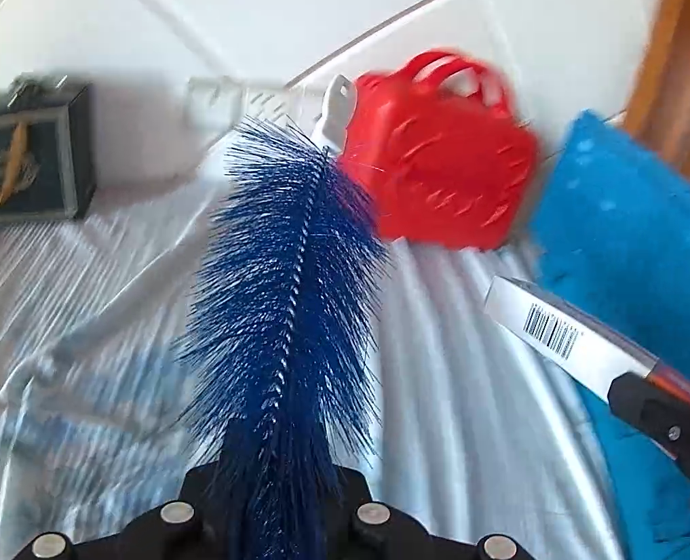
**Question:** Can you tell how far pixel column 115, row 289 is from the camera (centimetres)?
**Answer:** Roughly 41.4 centimeters.

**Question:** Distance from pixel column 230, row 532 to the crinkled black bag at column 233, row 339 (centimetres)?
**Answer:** I don't see a crinkled black bag.

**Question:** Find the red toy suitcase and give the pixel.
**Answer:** column 442, row 167

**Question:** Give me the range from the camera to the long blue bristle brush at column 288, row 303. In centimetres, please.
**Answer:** About 11.5 centimeters.

